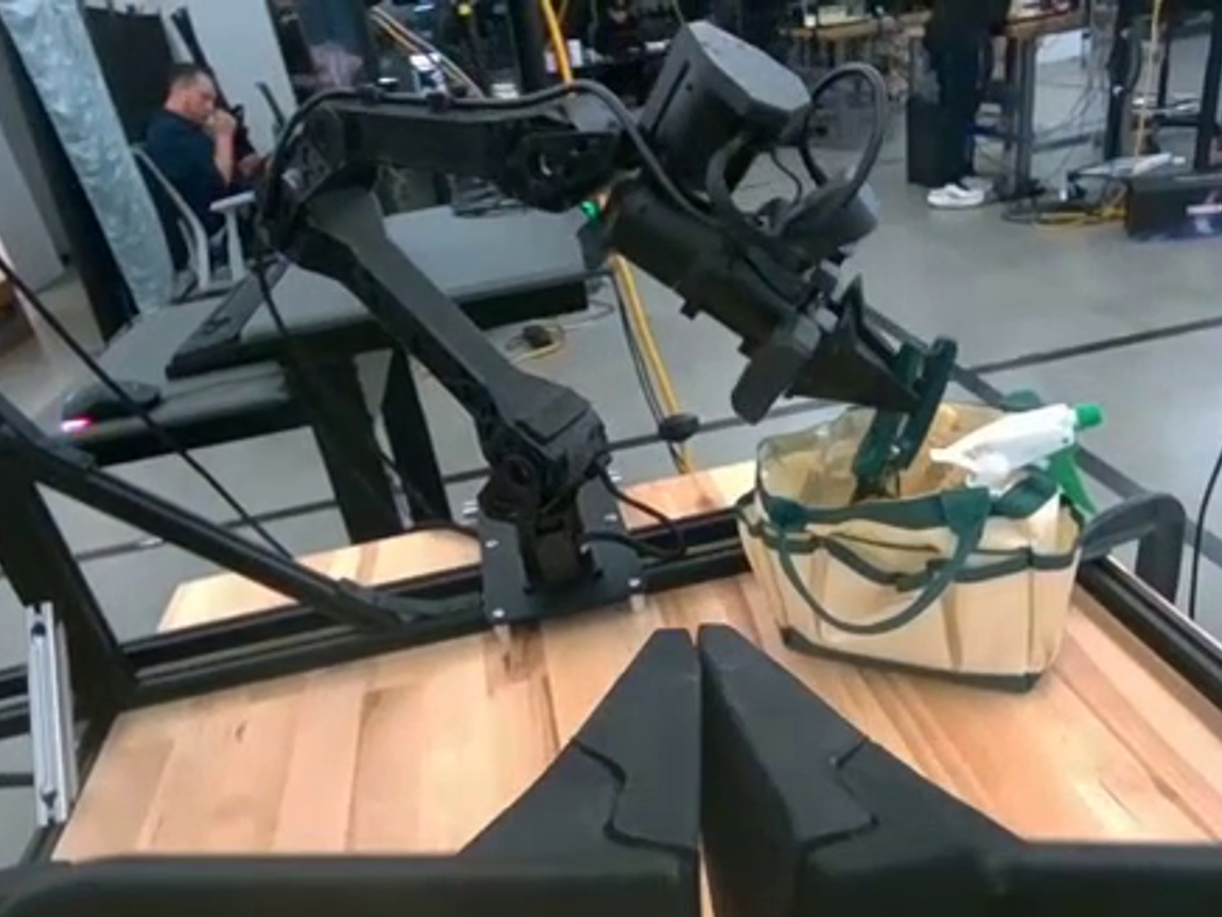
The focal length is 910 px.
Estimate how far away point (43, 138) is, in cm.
453.4
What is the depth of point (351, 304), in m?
1.101
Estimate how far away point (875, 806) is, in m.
0.064
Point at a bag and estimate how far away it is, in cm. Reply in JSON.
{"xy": [915, 579], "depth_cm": 53.6}
